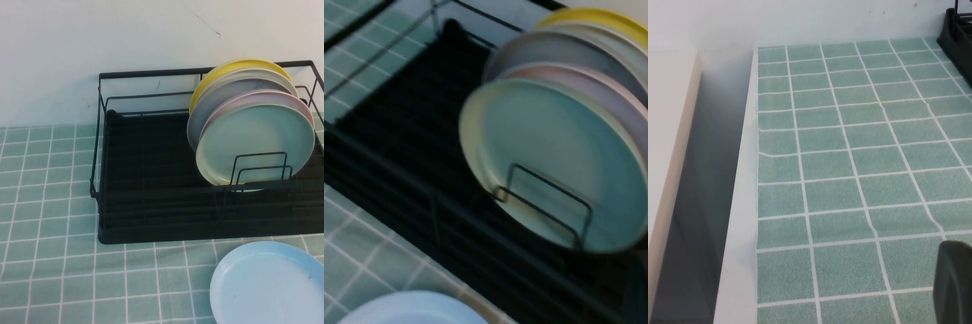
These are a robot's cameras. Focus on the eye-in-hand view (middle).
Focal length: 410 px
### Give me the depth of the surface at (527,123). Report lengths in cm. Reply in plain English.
The picture puts the surface at (527,123) at a depth of 37.3 cm.

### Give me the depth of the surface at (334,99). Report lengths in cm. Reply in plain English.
The picture puts the surface at (334,99) at a depth of 57.7 cm.

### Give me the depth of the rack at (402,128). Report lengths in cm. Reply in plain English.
The picture puts the rack at (402,128) at a depth of 54.0 cm.

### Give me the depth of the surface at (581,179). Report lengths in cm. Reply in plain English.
The picture puts the surface at (581,179) at a depth of 37.5 cm.

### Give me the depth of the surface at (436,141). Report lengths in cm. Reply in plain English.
The picture puts the surface at (436,141) at a depth of 52.8 cm.

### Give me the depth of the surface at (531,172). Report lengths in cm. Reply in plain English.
The picture puts the surface at (531,172) at a depth of 40.6 cm.

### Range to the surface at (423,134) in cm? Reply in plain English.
In camera coordinates, the surface at (423,134) has a depth of 53.5 cm.

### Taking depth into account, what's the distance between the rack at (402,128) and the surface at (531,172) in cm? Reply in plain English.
The Euclidean distance from the rack at (402,128) to the surface at (531,172) measures 21.3 cm.

